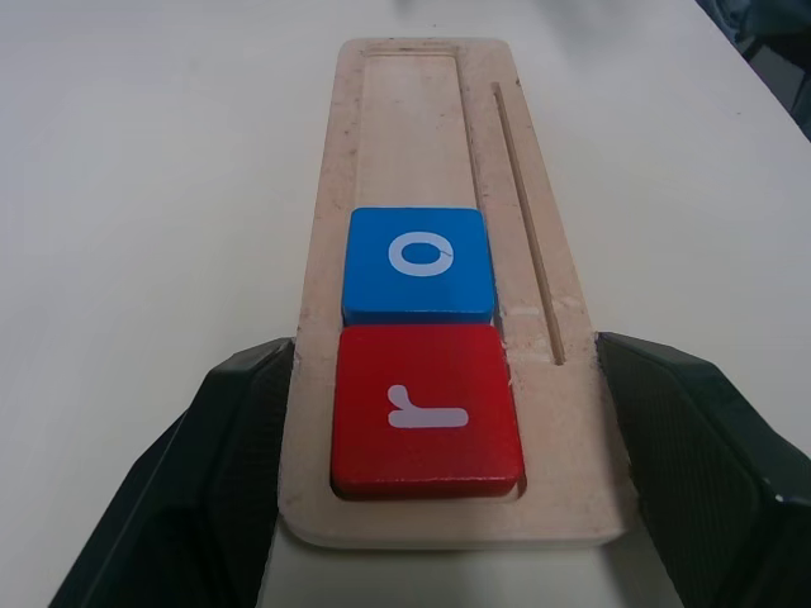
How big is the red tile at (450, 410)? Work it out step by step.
True span ≈ 3.0 cm
Edges: (335, 412), (514, 410)
Span in pixels = √((514 - 335)² + (412 - 410)²) = 179 px
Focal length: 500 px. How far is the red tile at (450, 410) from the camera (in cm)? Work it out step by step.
Depth = focal length × true span / span in pixels = 500 × 3.0 / 179 = 8.4 cm
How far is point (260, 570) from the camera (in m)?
0.074
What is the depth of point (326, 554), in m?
0.085
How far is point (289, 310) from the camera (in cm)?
11.9
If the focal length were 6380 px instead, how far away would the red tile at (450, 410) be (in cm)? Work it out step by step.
Depth = focal length × true span / span in pixels = 6380 × 3.0 / 179 = 106.9 cm
